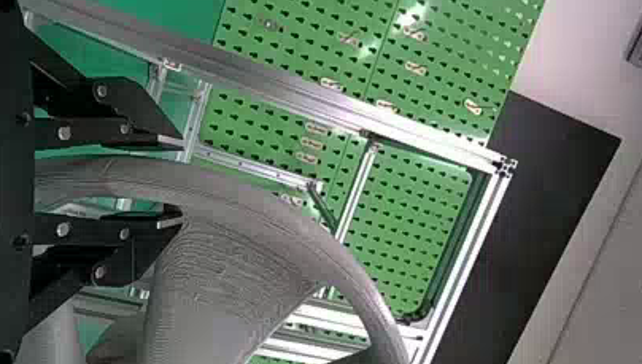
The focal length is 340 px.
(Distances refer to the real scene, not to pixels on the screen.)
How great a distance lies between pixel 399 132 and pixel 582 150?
149.1 centimetres

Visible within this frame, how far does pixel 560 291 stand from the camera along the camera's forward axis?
5.073 feet

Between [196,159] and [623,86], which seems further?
[623,86]

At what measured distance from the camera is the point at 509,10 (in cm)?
116.1

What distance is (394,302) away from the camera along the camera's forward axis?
4.327 ft

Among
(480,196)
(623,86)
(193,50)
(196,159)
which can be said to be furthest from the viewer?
(623,86)

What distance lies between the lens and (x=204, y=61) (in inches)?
10.27

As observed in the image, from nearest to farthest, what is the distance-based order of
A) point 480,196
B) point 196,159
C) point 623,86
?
point 480,196, point 196,159, point 623,86

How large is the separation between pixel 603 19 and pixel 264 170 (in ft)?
4.746

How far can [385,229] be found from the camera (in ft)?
4.089

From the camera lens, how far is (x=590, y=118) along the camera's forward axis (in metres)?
1.408

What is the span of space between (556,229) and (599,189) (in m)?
0.262

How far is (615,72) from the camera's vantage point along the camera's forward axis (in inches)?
54.80

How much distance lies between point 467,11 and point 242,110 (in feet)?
2.681

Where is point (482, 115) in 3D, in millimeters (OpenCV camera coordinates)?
(577, -239, 1222)

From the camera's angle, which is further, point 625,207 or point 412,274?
point 625,207

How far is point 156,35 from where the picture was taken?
252 mm

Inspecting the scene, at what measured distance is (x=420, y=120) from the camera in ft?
3.887

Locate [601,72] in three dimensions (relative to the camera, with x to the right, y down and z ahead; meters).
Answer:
(1.139, -0.446, 1.380)

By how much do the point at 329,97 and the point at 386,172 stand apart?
94.6cm

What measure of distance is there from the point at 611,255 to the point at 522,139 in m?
0.724

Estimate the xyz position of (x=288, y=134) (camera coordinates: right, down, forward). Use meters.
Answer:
(-0.106, -0.155, 1.116)

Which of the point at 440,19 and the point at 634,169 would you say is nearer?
the point at 440,19
